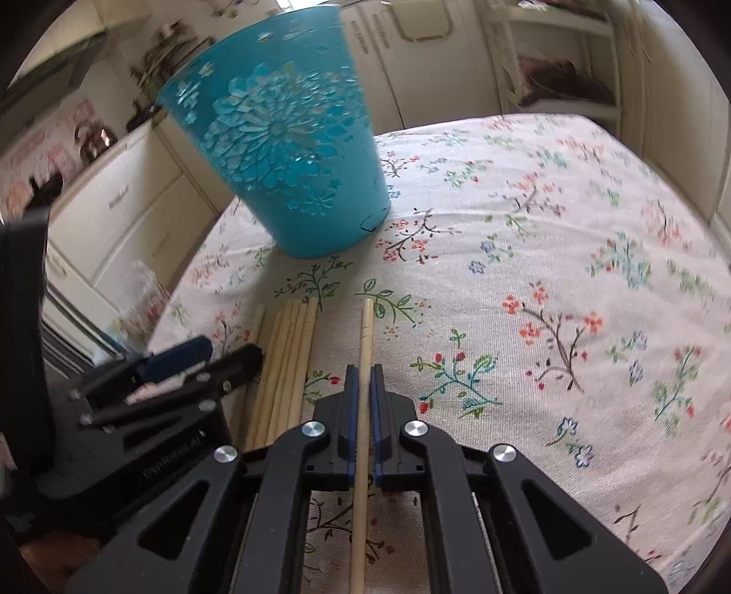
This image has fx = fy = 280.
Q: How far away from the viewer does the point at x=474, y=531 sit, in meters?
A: 0.042
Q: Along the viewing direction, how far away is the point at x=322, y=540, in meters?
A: 0.075
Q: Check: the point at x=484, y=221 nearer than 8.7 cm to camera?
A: nope
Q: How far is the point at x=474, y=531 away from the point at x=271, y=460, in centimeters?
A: 5.4
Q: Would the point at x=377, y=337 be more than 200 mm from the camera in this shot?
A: nope
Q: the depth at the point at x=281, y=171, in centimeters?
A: 12.0
